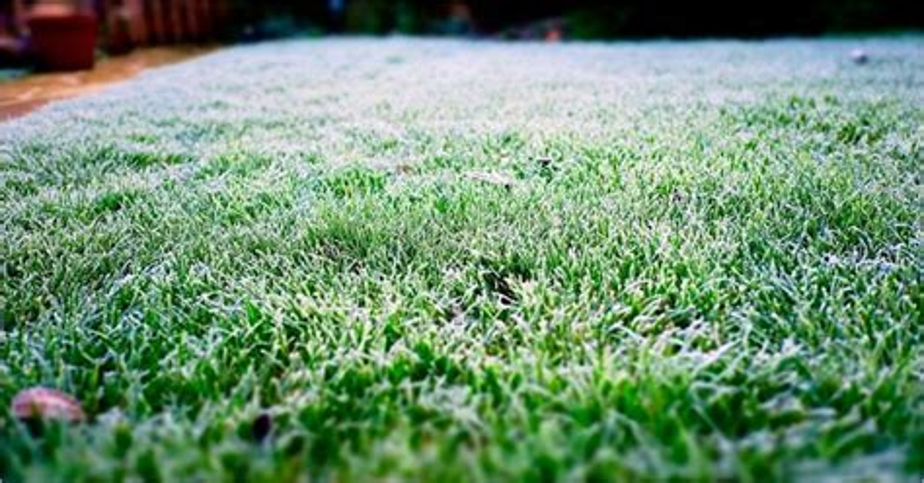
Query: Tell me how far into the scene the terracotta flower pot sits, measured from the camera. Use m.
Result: 4.00
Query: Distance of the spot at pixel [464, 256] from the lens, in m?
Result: 1.39
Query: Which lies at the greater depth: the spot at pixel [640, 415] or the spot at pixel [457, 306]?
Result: spot at pixel [457, 306]
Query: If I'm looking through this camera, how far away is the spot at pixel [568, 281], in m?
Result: 1.30
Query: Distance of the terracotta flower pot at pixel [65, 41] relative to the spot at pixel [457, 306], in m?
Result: 3.57
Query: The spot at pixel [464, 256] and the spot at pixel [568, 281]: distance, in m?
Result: 0.19
